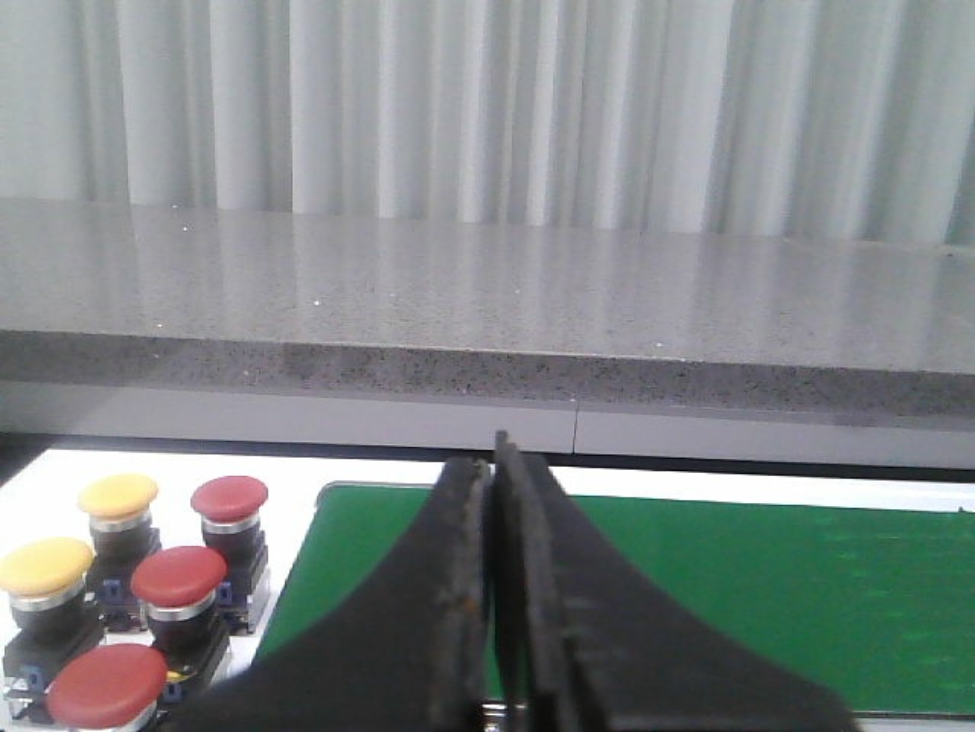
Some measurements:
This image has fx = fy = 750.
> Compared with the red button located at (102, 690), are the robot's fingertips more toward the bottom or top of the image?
Top
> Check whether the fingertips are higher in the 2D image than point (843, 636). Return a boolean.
True
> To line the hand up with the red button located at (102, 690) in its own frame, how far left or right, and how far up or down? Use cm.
Left 13.6 cm, down 14.2 cm
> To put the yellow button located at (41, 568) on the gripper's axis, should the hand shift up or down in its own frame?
Down
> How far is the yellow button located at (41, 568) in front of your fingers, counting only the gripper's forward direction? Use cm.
18.4 cm
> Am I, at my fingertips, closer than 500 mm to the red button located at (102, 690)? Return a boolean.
True
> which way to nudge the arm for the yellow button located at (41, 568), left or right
Left
